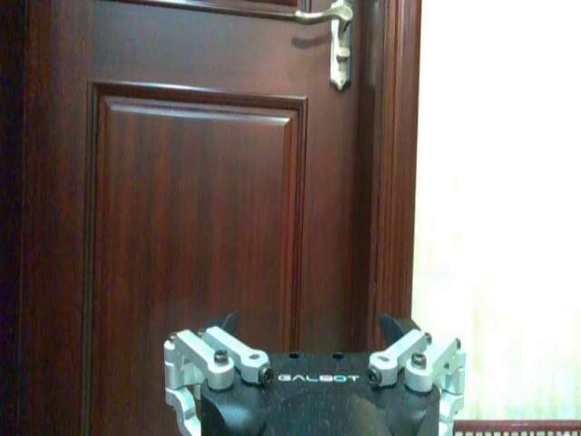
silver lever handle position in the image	(333, 27)
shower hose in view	false
